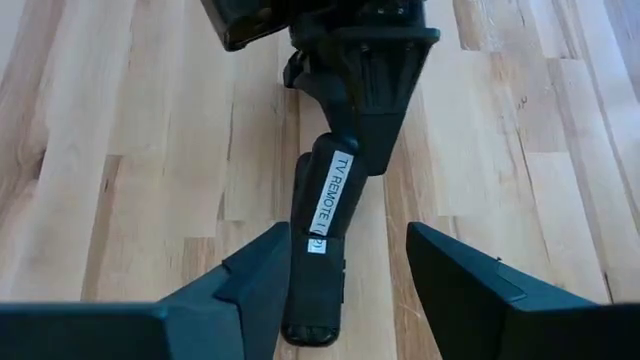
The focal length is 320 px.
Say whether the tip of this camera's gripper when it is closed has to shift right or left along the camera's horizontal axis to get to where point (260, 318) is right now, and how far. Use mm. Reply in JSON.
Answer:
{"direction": "left", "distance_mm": 24}

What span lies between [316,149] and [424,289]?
0.441 ft

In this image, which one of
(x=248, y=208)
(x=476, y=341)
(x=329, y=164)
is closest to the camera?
(x=476, y=341)

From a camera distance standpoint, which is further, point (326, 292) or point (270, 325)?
point (326, 292)

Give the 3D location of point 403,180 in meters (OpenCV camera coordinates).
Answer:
(0.068, -0.002, 0.274)

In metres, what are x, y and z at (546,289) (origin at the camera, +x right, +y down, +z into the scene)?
(0.043, 0.021, 0.062)

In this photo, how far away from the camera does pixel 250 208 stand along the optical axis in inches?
9.87

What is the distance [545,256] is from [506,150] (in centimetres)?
9.7

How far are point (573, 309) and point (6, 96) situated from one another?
36.3 centimetres

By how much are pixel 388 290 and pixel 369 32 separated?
0.18 m

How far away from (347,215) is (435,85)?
0.17 metres

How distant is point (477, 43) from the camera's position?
1.091ft

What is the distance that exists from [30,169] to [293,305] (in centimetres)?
22.0

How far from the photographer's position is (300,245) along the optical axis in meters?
0.23

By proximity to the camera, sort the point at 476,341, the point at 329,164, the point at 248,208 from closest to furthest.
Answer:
the point at 476,341, the point at 329,164, the point at 248,208

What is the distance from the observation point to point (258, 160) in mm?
263

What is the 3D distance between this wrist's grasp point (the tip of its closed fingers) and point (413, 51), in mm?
106

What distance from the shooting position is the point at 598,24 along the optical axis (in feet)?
1.18

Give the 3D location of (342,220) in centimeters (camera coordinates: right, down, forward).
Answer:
(1.4, 2.7, 22.7)

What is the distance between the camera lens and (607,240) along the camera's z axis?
27.9cm

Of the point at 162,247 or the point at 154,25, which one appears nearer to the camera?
the point at 162,247

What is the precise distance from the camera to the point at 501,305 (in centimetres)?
6.0

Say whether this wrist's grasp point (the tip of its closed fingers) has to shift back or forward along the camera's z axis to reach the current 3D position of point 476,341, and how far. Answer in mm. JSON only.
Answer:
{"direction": "back", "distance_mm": 42}

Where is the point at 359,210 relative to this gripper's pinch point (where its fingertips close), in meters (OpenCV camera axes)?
(0.019, 0.004, 0.151)

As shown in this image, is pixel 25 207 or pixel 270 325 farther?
pixel 25 207

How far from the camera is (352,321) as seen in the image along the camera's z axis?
0.23 m

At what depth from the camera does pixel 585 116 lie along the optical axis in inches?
12.57
